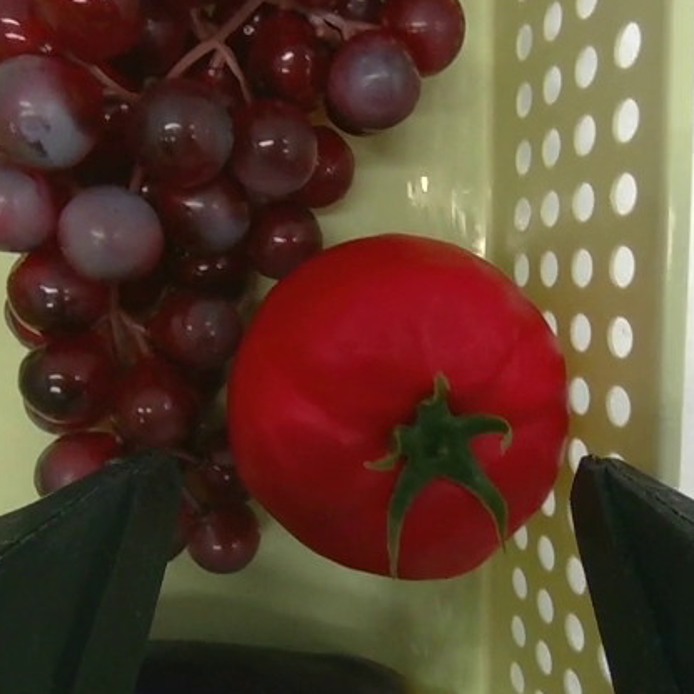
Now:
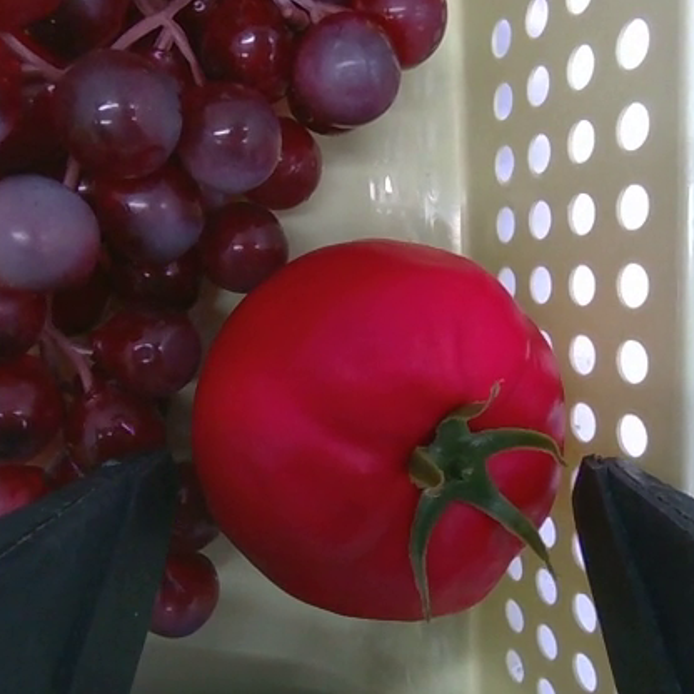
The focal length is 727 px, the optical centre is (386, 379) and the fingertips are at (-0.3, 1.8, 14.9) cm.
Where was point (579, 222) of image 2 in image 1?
[581, 209]
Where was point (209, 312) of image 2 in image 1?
[251, 296]
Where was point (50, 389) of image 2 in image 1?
[113, 361]
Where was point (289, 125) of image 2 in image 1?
[324, 134]
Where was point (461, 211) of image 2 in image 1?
[487, 200]
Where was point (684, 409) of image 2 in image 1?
[660, 382]
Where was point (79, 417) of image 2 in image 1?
[136, 387]
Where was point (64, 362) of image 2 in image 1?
[127, 338]
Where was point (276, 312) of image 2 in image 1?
[297, 301]
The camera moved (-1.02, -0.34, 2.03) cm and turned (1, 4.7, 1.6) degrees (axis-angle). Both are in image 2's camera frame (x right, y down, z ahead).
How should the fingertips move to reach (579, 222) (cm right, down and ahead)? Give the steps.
Match in image 1: (581, 209)
Lens distortion: small
Without the rotation = (581, 209) rotated by (-1, -4.7, -1.6) degrees = (513, 221)
Shift in x = 513 - 579 = -66 px
Pixels from centre = 513 - 386 = 127 px
Depth = (focal length × move right - pixels from centre × move ahead) / shift = (727 × (-1.02) - 127 × 2.03) / (-66) = (-741.54 - 257.81) / (-66) = -999.35 / (-66) = 15.1 cm
Right of the camera = (x - centre x) × depth / focal length = (579 - 386) × 15.1 / 727 = 4.0 cm
Down from the camera = (y - centre y) × depth / focal length = (222 - 379) × 15.1 / 727 = -3.3 cm
From the fingertips = (right, down, depth) - fingertips = (4.0, -3.3, 15.1) - (-0.3, 1.8, 14.9) = (4.3, -5.1, 0.2) cm
Between the fingers? no
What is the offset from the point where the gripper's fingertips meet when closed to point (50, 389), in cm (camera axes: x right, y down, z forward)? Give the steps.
Match in image 1: (113, 361)
Lens distortion: small
Without the rotation = (113, 361) rotated by (-1, -4.7, -1.6) degrees = (42, 382)
Shift in x = 42 - 50 = -8 px, too small to triangulate
Depth ≈ 13.8 cm
Right of the camera = (x - centre x) × depth / focal length = (50 - 386) × 13.8 / 727 = -6.4 cm
Down from the camera = (y - centre y) × depth / focal length = (389 - 379) × 13.8 / 727 = 0.2 cm
From the fingertips = (right, down, depth) - fingertips = (-6.4, 0.2, 13.8) - (-0.3, 1.8, 14.9) = (-6.1, -1.6, -1.1) cm
Between the fingers? no
